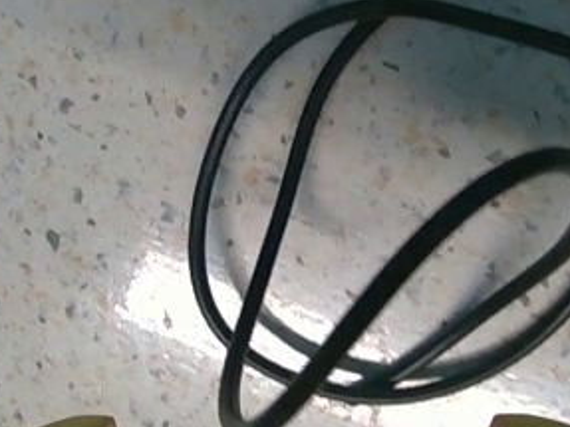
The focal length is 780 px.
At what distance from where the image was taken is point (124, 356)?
0.545 ft

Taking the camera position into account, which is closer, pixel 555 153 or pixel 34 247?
pixel 555 153

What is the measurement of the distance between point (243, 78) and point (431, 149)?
3.6 centimetres

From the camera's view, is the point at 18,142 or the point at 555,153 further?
the point at 18,142

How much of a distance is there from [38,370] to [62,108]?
0.195 ft

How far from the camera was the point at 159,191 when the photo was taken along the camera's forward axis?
0.153 m

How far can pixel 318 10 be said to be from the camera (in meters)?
0.134

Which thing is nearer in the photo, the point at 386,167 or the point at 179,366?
the point at 386,167

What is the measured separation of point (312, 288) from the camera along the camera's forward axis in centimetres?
15.0

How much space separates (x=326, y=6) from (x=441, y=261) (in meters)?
0.050

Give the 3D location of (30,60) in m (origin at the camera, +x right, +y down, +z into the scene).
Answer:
(-0.050, -0.030, 0.152)

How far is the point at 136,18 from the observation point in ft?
0.473

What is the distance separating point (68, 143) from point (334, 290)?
0.198ft

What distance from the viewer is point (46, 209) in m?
0.161

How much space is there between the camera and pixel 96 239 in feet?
0.524

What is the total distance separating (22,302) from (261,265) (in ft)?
0.185

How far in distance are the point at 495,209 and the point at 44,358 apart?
0.101m

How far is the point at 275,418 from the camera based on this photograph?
6.08 inches

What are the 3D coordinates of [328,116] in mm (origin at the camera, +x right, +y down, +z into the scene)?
(8, -18, 140)

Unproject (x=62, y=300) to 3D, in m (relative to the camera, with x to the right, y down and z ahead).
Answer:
(-0.047, 0.018, 0.166)

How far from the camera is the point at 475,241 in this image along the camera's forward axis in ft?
0.458
